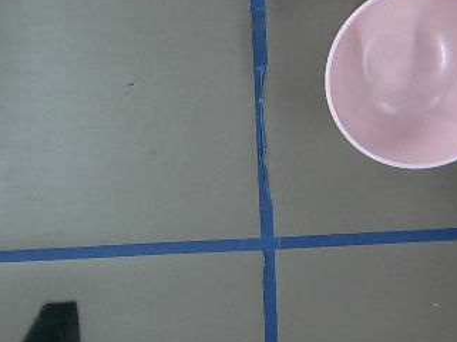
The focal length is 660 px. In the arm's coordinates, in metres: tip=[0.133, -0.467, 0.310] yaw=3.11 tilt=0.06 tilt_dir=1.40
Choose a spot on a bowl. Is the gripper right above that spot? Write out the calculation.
Bowl: at (422, 63)
Spot straight below the gripper: (251, 84)
Gap right in the picture: about 0.119 m
Gap up in the picture: about 0.013 m
Picture right, in the arm's axes = (cos(yaw), sin(yaw)) = (cos(3.11), sin(3.11)) = (-1.000, 0.032)
Picture up, in the arm's axes = (-sin(yaw), cos(yaw)) = (-0.032, -1.000)
Move = gap right * picture right + gap up * picture up = 0.119 * (-1.000, 0.032) + 0.013 * (-0.032, -1.000) = (-0.119, -0.009) m
Goal = tip + move = (0.133, -0.467) + (-0.119, -0.009) = (0.014, -0.476) m
Length of the move = sqrt((-0.119)^2 + (-0.009)^2) = 0.119 m
Lined up (within 0.02 m)? 0.119 >= 0.02, so no
